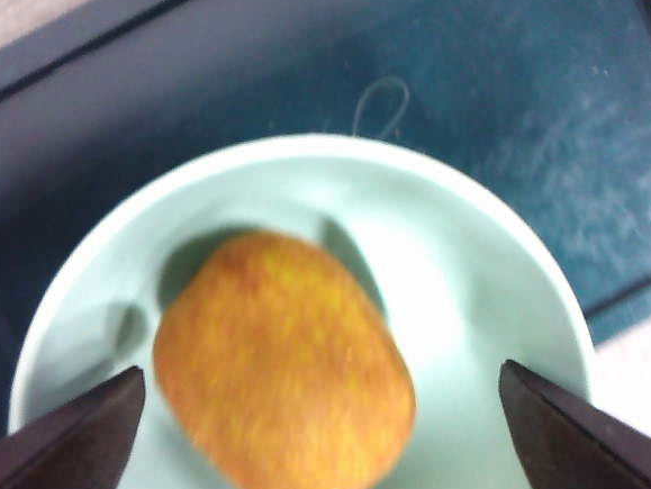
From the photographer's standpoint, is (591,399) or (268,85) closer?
(591,399)

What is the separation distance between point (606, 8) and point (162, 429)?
0.187 meters

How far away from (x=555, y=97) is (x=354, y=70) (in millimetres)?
64

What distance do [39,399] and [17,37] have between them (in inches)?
4.27

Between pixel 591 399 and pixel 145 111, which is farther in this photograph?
pixel 145 111

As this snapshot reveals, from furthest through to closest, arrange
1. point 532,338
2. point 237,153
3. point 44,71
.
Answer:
point 44,71, point 532,338, point 237,153

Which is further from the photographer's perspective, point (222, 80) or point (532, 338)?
point (222, 80)

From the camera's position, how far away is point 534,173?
0.163 meters

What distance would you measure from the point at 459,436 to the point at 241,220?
9.5 cm

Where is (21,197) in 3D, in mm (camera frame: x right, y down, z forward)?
(-91, -14, 154)

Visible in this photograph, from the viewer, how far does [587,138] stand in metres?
0.163

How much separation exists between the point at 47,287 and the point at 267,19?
0.105 m

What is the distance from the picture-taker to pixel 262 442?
116 mm

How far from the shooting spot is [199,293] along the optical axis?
0.123m

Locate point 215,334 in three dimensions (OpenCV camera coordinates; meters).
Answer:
(-0.025, 0.020, 0.115)

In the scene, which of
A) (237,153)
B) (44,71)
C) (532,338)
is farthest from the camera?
(44,71)

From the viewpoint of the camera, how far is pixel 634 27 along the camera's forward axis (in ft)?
0.528

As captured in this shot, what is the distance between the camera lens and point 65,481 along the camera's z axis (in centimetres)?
9.1

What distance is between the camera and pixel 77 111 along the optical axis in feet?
0.503

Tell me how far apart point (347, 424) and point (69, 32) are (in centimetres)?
13.4

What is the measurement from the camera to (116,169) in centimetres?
15.5

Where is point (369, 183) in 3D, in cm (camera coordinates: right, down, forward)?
(1.0, -1.4, 12.1)

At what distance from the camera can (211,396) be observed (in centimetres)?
11.6
